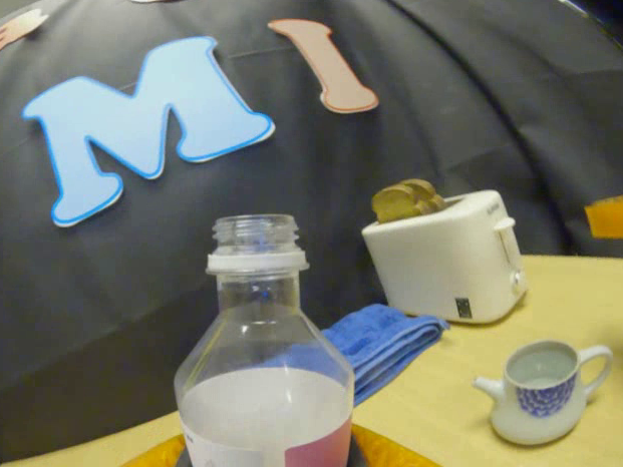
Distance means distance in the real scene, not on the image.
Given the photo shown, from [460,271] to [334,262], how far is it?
18.8 cm

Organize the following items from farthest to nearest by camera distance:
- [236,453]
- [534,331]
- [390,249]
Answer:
[390,249], [534,331], [236,453]

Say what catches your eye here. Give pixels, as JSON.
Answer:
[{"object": "lidless teapot", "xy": [539, 393]}, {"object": "water bottle", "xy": [264, 393]}]

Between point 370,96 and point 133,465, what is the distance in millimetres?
594

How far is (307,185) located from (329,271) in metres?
0.145

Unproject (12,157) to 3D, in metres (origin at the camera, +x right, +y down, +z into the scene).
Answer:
(-0.443, -0.169, 0.323)

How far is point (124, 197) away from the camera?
37.9cm

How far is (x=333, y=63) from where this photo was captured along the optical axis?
0.516 meters

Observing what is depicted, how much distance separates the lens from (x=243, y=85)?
0.458 meters

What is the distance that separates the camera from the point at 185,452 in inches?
3.44

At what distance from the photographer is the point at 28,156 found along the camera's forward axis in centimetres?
33.3

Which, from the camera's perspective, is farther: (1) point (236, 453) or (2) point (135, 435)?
(2) point (135, 435)

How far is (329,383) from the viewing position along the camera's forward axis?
85 millimetres

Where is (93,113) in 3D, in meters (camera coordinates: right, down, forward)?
(-0.310, -0.227, 0.374)

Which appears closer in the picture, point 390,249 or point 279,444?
point 279,444

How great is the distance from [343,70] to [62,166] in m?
0.493

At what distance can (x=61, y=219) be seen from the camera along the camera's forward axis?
34.1 cm

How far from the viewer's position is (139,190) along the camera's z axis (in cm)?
38.8
